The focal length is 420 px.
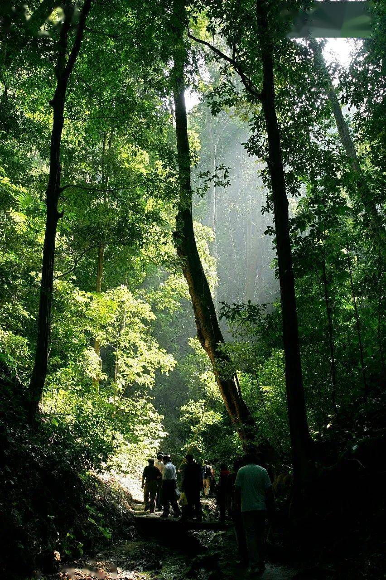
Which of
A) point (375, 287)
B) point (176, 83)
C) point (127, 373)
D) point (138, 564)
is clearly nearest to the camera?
point (138, 564)

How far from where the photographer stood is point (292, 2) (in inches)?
284

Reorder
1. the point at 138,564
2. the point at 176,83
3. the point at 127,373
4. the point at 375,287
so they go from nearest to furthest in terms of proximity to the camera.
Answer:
the point at 138,564, the point at 375,287, the point at 176,83, the point at 127,373

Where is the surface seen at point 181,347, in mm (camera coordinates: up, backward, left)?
(-4749, -34844, 913)

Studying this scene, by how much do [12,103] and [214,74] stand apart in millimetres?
33048

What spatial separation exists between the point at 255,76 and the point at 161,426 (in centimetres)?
1025

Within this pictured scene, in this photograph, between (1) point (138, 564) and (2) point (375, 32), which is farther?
(2) point (375, 32)

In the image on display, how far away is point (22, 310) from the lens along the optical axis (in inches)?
396

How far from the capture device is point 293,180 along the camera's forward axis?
8.18 meters

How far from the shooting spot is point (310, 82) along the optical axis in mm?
8281

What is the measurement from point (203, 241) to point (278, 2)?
400 inches

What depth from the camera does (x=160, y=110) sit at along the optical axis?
13016 millimetres

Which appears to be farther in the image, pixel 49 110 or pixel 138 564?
pixel 49 110

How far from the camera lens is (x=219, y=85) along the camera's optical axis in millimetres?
8500

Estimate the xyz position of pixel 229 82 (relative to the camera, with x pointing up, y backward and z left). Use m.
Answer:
(3.97, -8.09, -0.71)

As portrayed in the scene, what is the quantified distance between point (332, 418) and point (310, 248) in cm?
318

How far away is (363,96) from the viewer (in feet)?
30.7

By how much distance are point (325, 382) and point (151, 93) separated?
35.4 ft

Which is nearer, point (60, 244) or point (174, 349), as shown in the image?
point (60, 244)

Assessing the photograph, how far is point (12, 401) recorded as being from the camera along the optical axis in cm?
680

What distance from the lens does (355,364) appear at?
851cm

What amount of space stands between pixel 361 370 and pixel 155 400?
73.7ft

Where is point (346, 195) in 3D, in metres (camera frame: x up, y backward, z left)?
(7.51, -33.53, -12.13)
